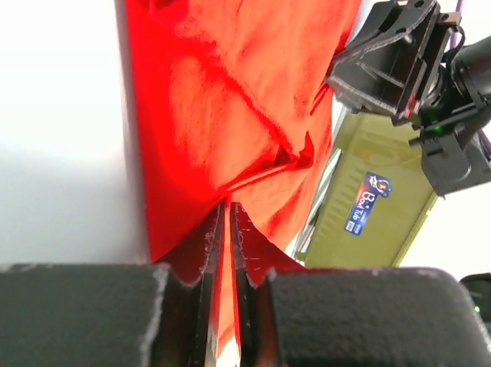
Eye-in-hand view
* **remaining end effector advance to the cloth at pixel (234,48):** 2.5 cm
